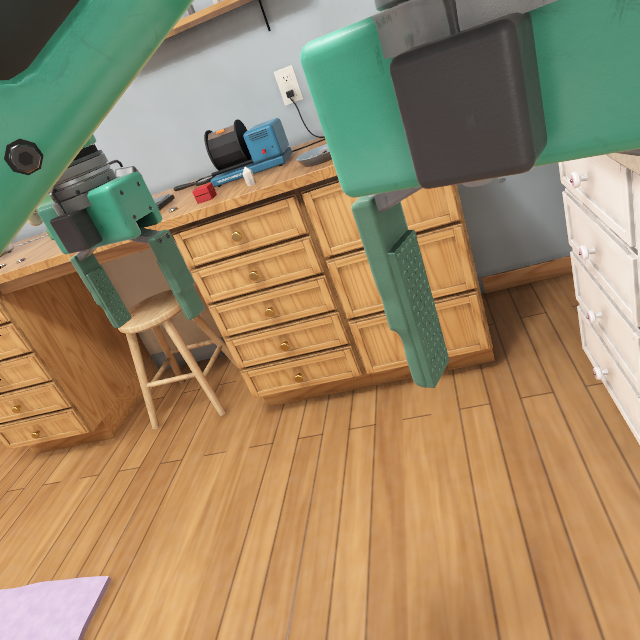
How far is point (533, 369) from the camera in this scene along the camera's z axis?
1.617 metres

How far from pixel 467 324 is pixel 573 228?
1.411ft

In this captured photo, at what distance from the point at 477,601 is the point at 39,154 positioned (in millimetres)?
1205

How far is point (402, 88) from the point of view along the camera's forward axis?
13.2 cm

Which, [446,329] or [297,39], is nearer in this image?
[446,329]

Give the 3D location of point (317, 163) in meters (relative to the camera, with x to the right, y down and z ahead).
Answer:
(-0.007, -0.436, 1.426)

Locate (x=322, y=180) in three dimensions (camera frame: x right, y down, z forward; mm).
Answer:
(7, -387, 1420)

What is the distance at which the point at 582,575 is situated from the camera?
3.388 ft

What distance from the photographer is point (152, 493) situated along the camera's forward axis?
172.6cm

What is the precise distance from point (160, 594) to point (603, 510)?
1.113m

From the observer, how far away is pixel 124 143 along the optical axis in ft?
6.579

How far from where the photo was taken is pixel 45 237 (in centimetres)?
207.8

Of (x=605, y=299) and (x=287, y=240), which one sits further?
(x=287, y=240)

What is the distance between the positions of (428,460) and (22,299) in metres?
1.511

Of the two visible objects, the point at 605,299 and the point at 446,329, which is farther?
the point at 446,329

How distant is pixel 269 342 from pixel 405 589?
846 millimetres

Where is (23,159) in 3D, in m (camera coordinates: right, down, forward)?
(-0.051, -0.028, 0.088)

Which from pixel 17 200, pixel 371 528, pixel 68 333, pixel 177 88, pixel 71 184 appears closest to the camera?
pixel 17 200

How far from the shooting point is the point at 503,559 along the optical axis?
1.117 m

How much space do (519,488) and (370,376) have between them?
67.1cm

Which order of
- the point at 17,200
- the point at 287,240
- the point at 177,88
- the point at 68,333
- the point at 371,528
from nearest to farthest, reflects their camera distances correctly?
the point at 17,200
the point at 371,528
the point at 287,240
the point at 177,88
the point at 68,333

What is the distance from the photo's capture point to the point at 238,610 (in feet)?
4.033

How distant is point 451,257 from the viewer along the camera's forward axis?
4.828ft
